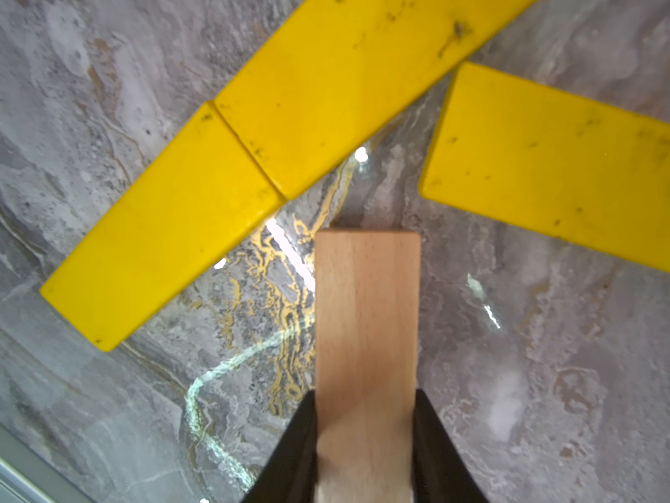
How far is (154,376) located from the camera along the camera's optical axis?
0.134m

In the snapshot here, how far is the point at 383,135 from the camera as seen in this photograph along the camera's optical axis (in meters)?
0.081

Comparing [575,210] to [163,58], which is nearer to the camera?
[575,210]

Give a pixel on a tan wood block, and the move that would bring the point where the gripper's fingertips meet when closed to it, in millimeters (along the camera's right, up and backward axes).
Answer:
(367, 314), offset (0, 32, 13)

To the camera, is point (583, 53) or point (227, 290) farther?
point (227, 290)

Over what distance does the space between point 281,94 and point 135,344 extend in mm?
118

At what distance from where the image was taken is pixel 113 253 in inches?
3.72

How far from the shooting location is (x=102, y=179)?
105 mm

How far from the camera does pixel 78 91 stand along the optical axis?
0.312 feet

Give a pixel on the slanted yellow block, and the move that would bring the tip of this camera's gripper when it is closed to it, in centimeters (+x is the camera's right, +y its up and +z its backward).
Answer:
[590, 175], offset (5.2, 6.6, 3.4)

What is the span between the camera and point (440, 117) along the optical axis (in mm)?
66

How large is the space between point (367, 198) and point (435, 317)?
4.6 centimetres

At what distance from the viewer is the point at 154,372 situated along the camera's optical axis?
0.133m

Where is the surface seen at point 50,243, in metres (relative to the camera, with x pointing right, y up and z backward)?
(-0.108, 0.003, -0.119)

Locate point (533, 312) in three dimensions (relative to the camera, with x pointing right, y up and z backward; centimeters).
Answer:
(6.7, -1.9, -8.9)

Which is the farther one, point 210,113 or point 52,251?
point 52,251

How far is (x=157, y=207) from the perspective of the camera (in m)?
0.086

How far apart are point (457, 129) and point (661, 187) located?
5.1cm
